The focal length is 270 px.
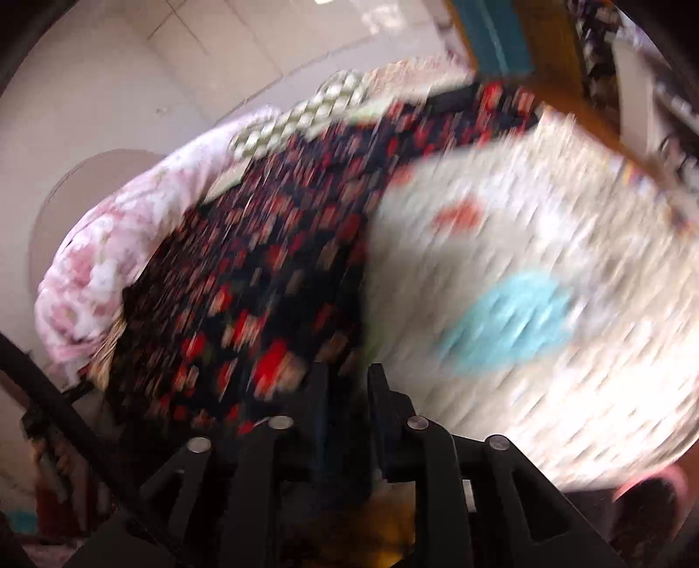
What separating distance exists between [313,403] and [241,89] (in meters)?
2.55

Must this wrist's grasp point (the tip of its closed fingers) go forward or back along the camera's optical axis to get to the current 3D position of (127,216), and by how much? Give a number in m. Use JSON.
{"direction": "forward", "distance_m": 0.442}

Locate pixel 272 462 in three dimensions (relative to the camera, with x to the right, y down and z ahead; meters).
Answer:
(-0.018, 0.040, 0.055)

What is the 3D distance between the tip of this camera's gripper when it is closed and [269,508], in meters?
0.09

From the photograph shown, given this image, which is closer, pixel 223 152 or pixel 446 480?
pixel 446 480

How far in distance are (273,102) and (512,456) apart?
246.6cm

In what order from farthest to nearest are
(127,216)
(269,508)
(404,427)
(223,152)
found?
(223,152), (127,216), (404,427), (269,508)

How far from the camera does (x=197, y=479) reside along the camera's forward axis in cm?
4.6

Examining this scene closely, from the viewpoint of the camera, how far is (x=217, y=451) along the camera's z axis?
0.200 feet

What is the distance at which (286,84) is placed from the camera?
1.64 metres

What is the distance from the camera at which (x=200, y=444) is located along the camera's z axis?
5.9cm

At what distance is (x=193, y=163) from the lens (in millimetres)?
746

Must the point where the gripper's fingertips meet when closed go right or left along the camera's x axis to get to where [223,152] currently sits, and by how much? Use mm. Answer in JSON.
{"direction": "left", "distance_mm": 469}

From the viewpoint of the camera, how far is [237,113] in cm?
179.9

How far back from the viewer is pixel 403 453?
0.07 m

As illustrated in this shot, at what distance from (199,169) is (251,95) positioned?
160.5 cm

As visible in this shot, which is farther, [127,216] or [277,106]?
[277,106]

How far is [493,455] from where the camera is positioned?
0.06 m

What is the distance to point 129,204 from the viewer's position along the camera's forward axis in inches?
22.69

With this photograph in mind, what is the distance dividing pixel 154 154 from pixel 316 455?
2.24 metres

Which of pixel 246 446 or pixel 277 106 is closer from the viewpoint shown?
pixel 246 446

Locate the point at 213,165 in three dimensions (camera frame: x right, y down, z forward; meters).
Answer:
(-0.483, -0.480, 0.805)

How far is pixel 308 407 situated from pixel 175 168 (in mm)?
955

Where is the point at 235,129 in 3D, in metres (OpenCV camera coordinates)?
(-0.455, -0.690, 0.879)

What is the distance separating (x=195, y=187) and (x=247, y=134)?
0.845 ft

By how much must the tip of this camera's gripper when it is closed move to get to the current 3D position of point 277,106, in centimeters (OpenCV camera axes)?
(-57.6, -163.2, 164.9)

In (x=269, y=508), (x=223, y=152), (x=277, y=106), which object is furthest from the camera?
(x=277, y=106)
